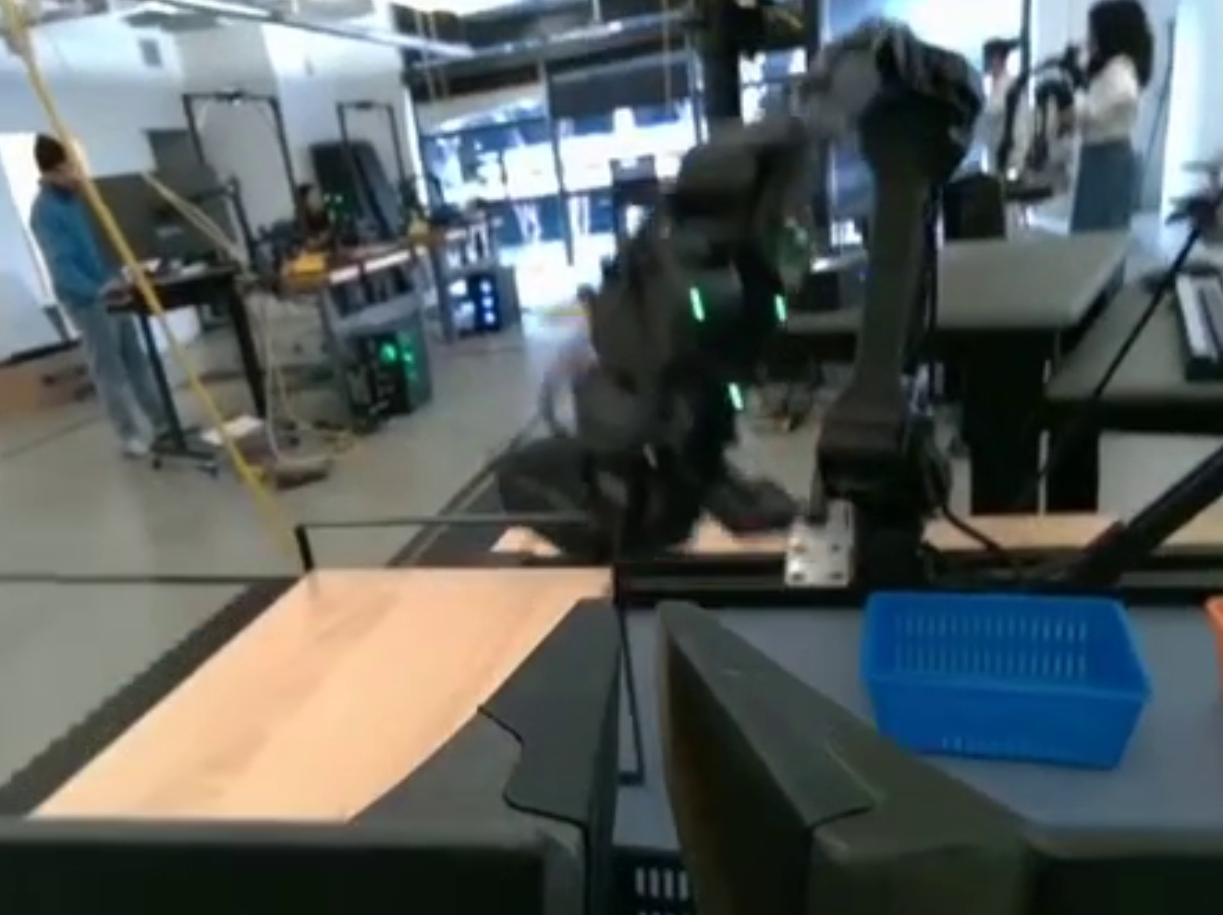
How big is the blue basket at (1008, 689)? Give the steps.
Actual span ≈ 15.3 cm
Edge pixels: (865, 675), (1147, 684)
Span in pixels = sqrt((1147 - 865)^2 + (684 - 675)^2) = 282 px
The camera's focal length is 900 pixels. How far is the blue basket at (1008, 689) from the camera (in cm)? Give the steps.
Depth = focal length * actual span / span in pixels = 900 * 15.3 / 282 = 48.8 cm
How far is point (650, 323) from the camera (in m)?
0.461
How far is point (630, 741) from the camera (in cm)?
60.0
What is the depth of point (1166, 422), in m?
0.904
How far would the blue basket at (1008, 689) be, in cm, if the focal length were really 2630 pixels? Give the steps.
Depth = focal length * actual span / span in pixels = 2630 * 15.3 / 282 = 142.7 cm
